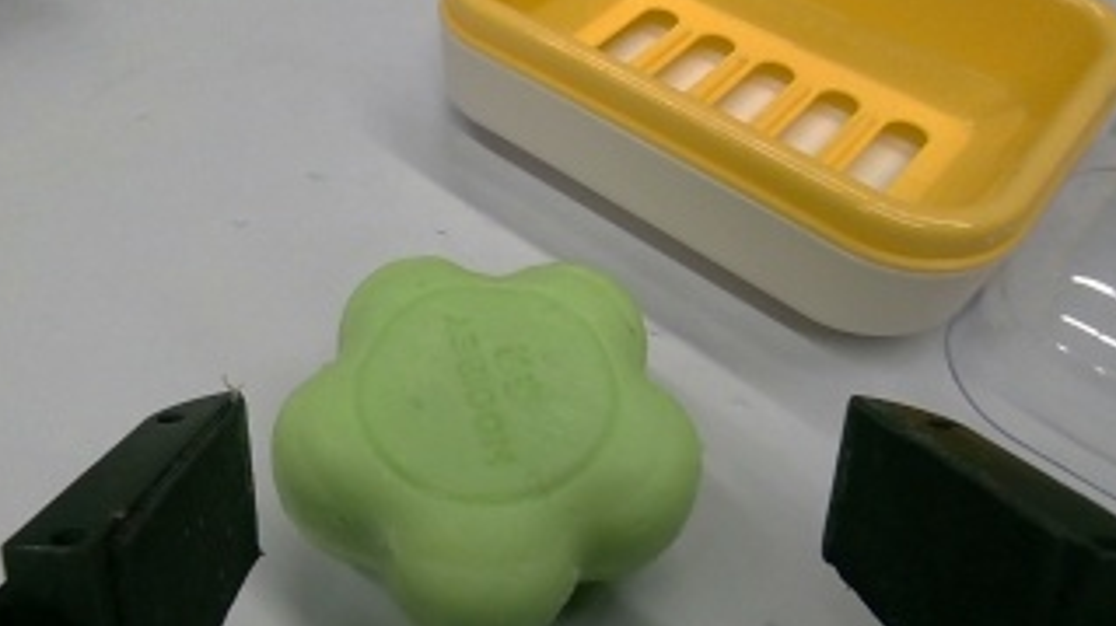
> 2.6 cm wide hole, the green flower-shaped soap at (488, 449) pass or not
Nope
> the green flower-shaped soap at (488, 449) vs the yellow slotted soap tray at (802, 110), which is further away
The yellow slotted soap tray is further away.
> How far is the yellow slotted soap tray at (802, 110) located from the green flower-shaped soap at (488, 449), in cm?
Somewhere around 13.4 cm.
